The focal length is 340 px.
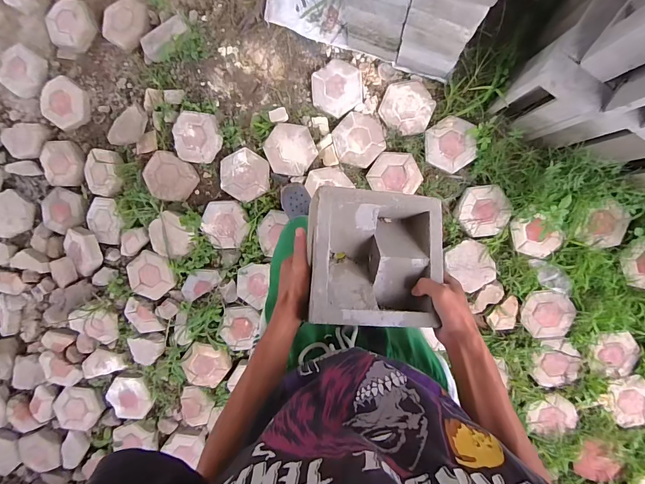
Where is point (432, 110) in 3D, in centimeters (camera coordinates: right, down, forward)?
(42.5, -50.8, 131.2)

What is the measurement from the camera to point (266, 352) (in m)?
0.47

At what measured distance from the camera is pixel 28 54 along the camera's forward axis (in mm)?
1533

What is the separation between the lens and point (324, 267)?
0.49m

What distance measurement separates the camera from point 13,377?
1.59 m

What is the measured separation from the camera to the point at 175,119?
142.1 cm

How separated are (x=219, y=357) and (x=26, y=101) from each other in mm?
1456

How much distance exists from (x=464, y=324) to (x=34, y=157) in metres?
1.90

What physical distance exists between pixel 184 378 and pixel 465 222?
1.38 m

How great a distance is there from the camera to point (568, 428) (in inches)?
53.92

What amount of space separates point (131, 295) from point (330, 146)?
108.3 cm

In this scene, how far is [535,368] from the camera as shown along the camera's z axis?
1.38 metres

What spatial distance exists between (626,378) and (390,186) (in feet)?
4.02

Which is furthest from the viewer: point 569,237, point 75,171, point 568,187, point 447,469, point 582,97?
point 75,171

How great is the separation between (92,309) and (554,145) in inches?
75.14

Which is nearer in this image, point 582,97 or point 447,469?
point 447,469

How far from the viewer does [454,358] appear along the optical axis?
1.575ft

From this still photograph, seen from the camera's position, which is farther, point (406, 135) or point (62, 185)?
point (62, 185)

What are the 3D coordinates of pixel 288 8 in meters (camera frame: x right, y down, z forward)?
(-0.132, -0.919, 1.357)

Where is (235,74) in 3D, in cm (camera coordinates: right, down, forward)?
(-35.6, -68.6, 141.4)

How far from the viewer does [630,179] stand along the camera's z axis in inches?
46.07

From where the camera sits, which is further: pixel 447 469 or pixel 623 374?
pixel 623 374

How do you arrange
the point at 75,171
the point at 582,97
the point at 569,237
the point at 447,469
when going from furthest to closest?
the point at 75,171
the point at 569,237
the point at 582,97
the point at 447,469
